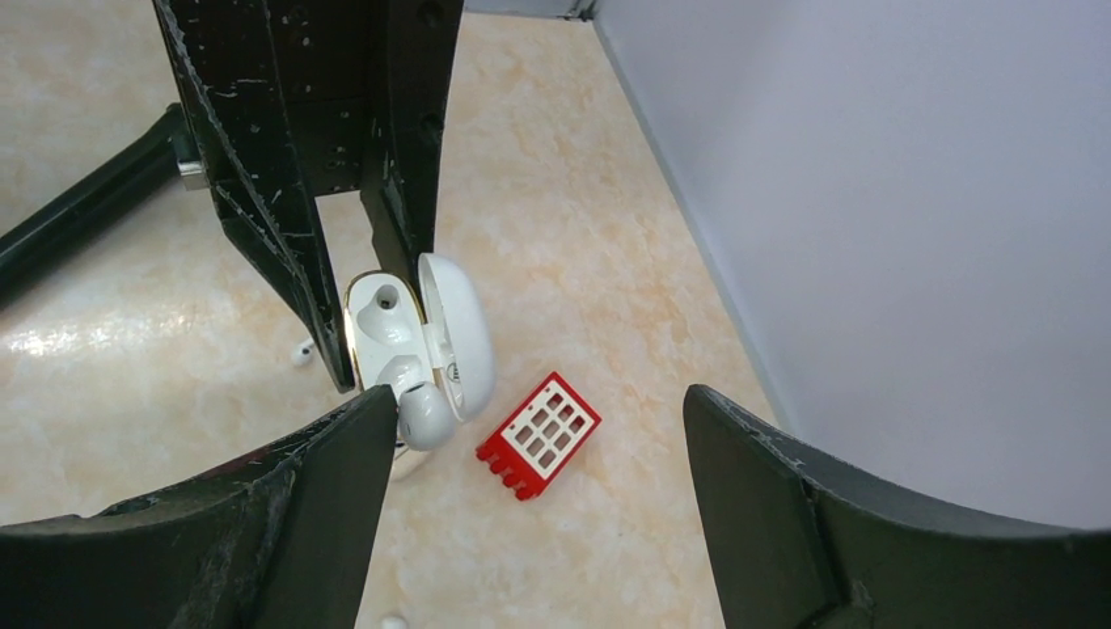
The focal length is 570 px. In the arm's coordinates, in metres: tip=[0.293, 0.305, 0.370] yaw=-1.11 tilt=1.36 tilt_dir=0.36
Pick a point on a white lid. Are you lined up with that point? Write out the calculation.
White lid: at (456, 333)
Spot straight below the gripper: (356, 533)
Error right in the image ~ -0.020 m (as if seen from straight overhead; perspective puts the point's pixel right of the landing spot)
Error up in the image ~ 0.020 m
Image right, in the arm's axes = (cos(yaw), sin(yaw)) = (cos(-1.11), sin(-1.11)) = (0.445, -0.896)
Image up, in the arm's axes = (-sin(yaw), cos(yaw)) = (0.896, 0.445)
Move = error right * image right + error up * image up = -0.020 * (0.445, -0.896) + 0.020 * (0.896, 0.445) = (0.009, 0.027) m
Goal = tip + move = (0.293, 0.305) + (0.009, 0.027) = (0.302, 0.332) m
Distance to move = sqrt(0.009**2 + 0.027**2) = 0.028 m
Lined up (within 0.02 m)? 0.028 >= 0.02, so no
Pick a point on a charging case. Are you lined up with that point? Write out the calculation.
Charging case: at (418, 346)
Spot straight below the gripper: (356, 533)
Error right in the image ~ -0.028 m (as if seen from straight overhead; perspective puts the point's pixel right of the landing spot)
Error up in the image ~ 0.023 m
Image right, in the arm's axes = (cos(yaw), sin(yaw)) = (cos(-1.11), sin(-1.11)) = (0.445, -0.896)
Image up, in the arm's axes = (-sin(yaw), cos(yaw)) = (0.896, 0.445)
Move = error right * image right + error up * image up = -0.028 * (0.445, -0.896) + 0.023 * (0.896, 0.445) = (0.008, 0.035) m
Goal = tip + move = (0.293, 0.305) + (0.008, 0.035) = (0.301, 0.340) m
Distance to move = sqrt(0.008**2 + 0.035**2) = 0.036 m
Lined up (within 0.02 m)? 0.036 >= 0.02, so no
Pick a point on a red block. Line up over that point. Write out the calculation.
Red block: at (537, 438)
Spot straight below the gripper: (356, 533)
Error right in the image ~ 0.134 m
Error up in the image ~ 0.081 m
Image right, in the arm's axes = (cos(yaw), sin(yaw)) = (cos(-1.11), sin(-1.11)) = (0.445, -0.896)
Image up, in the arm's axes = (-sin(yaw), cos(yaw)) = (0.896, 0.445)
Move = error right * image right + error up * image up = 0.134 * (0.445, -0.896) + 0.081 * (0.896, 0.445) = (0.132, -0.084) m
Goal = tip + move = (0.293, 0.305) + (0.132, -0.084) = (0.425, 0.221) m
Distance to move = sqrt(0.132**2 + (-0.084)**2) = 0.156 m
Already lined up (within 0.02 m)? 0.156 >= 0.02, so no
